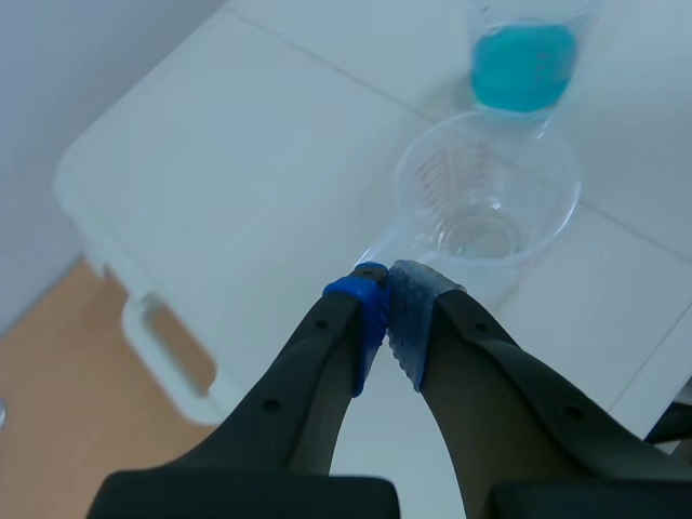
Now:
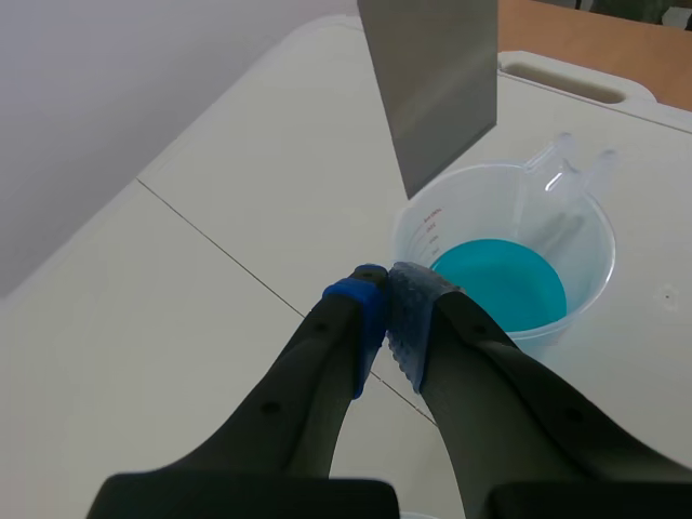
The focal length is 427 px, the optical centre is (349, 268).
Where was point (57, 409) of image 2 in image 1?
[175, 165]
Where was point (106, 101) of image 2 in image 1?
out of view
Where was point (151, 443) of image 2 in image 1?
[256, 178]
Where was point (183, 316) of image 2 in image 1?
[272, 98]
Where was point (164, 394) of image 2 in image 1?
[263, 148]
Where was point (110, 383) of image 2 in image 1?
[217, 146]
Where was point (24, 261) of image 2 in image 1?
[107, 95]
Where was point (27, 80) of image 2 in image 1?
out of view
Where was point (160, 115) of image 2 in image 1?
out of view
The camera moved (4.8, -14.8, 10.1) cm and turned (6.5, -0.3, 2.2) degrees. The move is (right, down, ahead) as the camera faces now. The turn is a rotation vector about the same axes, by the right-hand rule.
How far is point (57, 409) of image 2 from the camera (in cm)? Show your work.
In image 1: (175, 165)
Lens distortion: small
Without the rotation = (175, 165) rotated by (-6.5, 0.3, -2.2) degrees = (178, 222)
Shift in y = 222 - 409 = -187 px
Pixels from centre = 222 - 268 = -46 px
Depth = (focal length · move down - pixels from centre · move ahead) / shift = (427 · (-14.8) - (-46) · 10.1) / (-187) = (-6319.6 - (-464.6)) / (-187) = -5855 / (-187) = 31.3 cm
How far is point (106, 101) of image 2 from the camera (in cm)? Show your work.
In image 1: out of view, so can't triangulate
Depth by eye ≈ 47.5 cm
